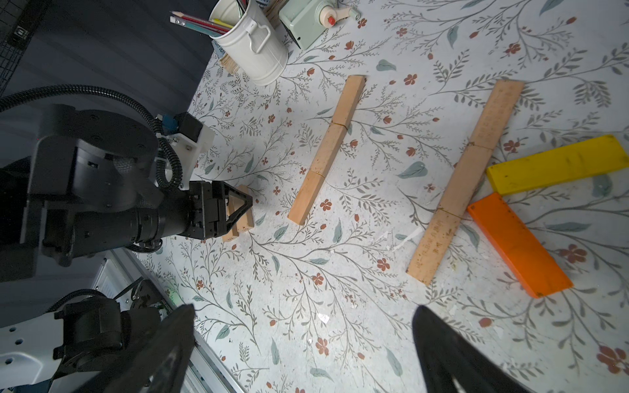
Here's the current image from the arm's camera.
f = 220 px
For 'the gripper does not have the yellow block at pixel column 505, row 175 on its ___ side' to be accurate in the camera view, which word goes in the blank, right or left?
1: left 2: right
1

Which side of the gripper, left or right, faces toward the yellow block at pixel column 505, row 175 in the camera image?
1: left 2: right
2

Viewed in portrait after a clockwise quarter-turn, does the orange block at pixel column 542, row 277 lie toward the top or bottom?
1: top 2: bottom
2

